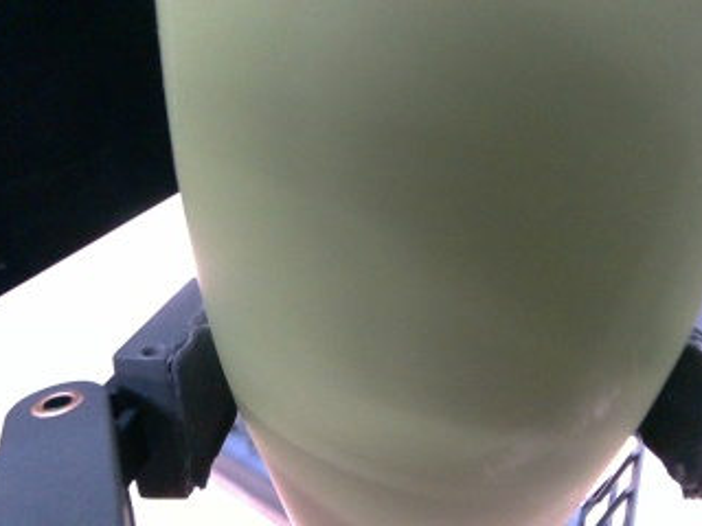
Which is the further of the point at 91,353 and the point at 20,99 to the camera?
the point at 20,99

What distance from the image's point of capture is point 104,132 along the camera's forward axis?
1149 millimetres

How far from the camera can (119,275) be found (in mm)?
474

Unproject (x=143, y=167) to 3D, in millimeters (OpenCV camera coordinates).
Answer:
(-529, -245, 1258)

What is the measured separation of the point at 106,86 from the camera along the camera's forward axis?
112.0 centimetres

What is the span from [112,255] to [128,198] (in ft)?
2.746

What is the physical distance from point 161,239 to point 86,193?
0.789 metres

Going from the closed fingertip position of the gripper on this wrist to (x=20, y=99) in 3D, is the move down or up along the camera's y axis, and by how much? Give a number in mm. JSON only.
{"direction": "up", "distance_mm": 334}

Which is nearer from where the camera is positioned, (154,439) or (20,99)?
(154,439)

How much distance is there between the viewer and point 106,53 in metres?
1.091

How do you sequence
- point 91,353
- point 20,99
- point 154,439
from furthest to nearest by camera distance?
1. point 20,99
2. point 91,353
3. point 154,439

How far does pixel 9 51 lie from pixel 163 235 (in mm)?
722

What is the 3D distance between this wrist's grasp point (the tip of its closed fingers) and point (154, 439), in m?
0.063

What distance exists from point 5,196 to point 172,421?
3.903 feet

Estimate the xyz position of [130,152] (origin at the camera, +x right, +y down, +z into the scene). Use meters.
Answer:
(-0.544, -0.275, 1.216)

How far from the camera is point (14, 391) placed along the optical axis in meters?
0.377

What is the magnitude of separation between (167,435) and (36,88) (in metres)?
1.179

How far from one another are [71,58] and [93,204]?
329mm

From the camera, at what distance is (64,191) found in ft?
3.683

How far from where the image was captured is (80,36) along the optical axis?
1.035 meters

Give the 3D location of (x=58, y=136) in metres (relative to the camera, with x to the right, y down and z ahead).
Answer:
(-0.633, -0.274, 1.073)

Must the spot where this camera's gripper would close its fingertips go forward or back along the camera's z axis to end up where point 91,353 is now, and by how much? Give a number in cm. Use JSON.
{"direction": "forward", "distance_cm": 28.9}

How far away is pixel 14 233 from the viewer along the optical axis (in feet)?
3.507

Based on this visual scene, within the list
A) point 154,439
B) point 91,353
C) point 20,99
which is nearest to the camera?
point 154,439

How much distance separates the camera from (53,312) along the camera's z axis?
1.438 ft
